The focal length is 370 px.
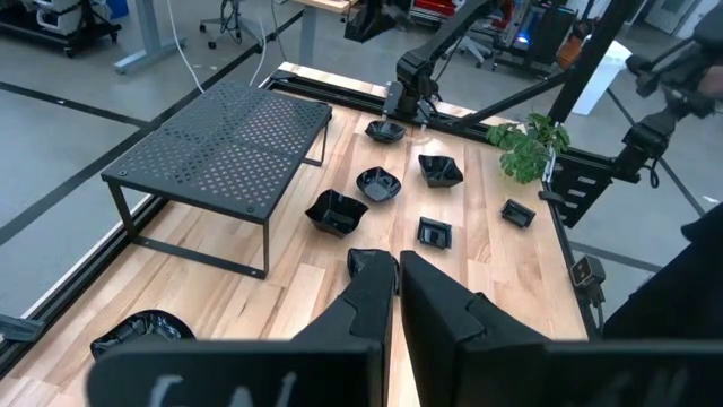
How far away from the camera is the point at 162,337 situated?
0.425 m

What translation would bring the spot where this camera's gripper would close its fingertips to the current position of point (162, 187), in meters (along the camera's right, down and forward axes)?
(-0.260, -0.043, 0.340)

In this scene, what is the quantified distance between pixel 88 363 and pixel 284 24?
3.486 m

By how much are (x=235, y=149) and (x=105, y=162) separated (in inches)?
67.88

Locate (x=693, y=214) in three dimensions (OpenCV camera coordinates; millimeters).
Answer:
(2340, 53, 2574)

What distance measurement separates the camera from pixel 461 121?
3.137 feet

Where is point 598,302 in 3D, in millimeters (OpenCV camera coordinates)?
(387, 158, 600)

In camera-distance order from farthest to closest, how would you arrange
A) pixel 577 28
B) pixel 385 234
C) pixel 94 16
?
1. pixel 577 28
2. pixel 94 16
3. pixel 385 234

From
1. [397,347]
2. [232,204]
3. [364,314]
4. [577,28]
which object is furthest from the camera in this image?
[577,28]

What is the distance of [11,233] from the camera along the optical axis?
1448 mm

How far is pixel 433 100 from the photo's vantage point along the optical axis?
1.060 meters

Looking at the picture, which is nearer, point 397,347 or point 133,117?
point 397,347

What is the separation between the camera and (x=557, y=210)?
0.797 meters

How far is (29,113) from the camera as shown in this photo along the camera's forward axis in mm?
1993

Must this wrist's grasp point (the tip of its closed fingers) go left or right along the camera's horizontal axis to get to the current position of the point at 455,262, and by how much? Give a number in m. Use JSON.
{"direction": "right", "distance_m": 0.149}

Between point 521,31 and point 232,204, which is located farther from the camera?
point 521,31

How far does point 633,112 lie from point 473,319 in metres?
4.360

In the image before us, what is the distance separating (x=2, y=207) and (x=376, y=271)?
210.4 centimetres

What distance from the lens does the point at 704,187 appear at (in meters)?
2.883

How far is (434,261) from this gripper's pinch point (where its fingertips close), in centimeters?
53.5

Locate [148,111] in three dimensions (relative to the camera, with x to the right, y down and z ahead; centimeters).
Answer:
(-131.4, -58.1, 220.9)

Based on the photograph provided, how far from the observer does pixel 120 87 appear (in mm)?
2333

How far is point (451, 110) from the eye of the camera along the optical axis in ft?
3.407

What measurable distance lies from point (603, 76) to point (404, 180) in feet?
10.798

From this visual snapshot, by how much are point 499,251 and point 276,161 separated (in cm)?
43.2

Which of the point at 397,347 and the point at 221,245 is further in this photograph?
the point at 221,245

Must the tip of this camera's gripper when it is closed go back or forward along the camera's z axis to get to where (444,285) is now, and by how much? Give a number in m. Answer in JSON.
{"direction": "back", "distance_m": 0.029}
